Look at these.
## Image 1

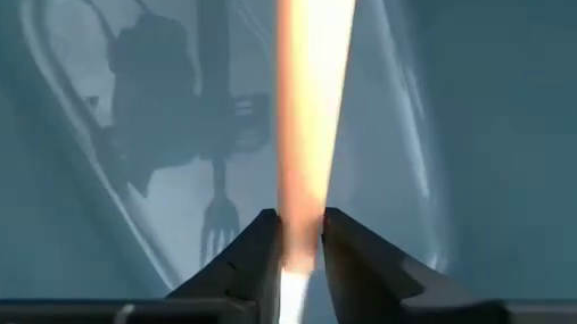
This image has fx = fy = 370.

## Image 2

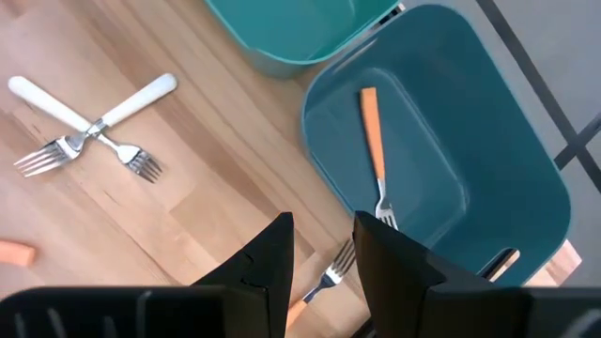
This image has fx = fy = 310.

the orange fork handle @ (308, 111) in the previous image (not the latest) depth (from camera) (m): 0.076
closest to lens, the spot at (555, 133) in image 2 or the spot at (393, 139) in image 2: spot at (393, 139) in image 2
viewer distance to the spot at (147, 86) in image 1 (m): 0.145
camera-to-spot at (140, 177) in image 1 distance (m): 0.153
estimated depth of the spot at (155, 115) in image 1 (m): 0.149
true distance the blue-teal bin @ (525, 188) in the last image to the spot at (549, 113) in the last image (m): 1.540
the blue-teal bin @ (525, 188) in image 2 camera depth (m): 0.325
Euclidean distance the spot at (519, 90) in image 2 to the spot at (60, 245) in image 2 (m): 1.776
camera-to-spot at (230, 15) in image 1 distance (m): 0.150
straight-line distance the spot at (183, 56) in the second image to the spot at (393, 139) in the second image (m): 0.266
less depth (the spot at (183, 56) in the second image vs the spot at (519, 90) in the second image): spot at (183, 56) in the second image
